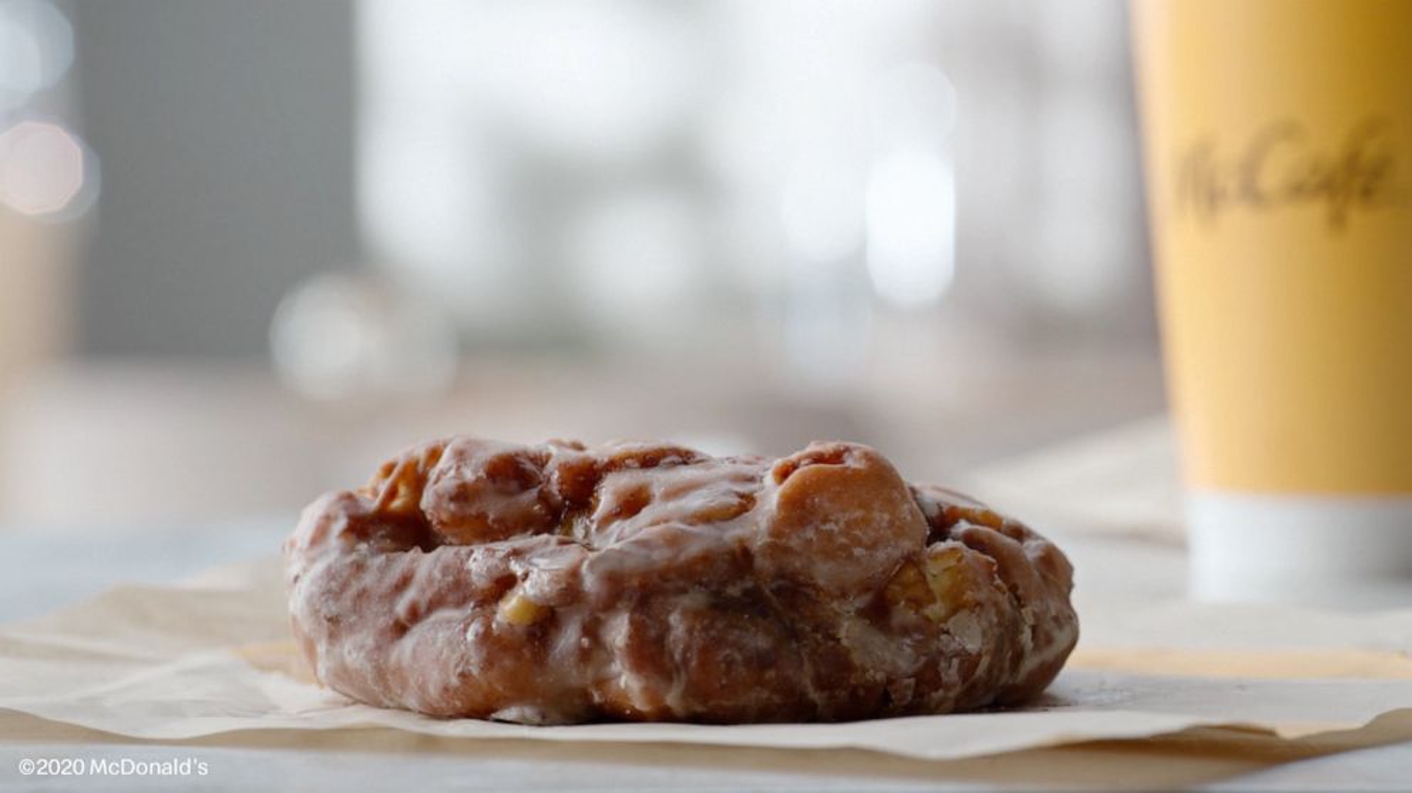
### Taking the spot at x=686, y=554 as the closer one, how much farther is the spot at x=1213, y=251? In cm, please.
13.8 centimeters, approximately.

### The glazed pastry — depth? In cm, please.
I'd estimate 34.9 centimeters.

### What's the depth of the spot at x=1382, y=309 in this frame? In cm, please.
It's roughly 47.4 centimeters from the lens.

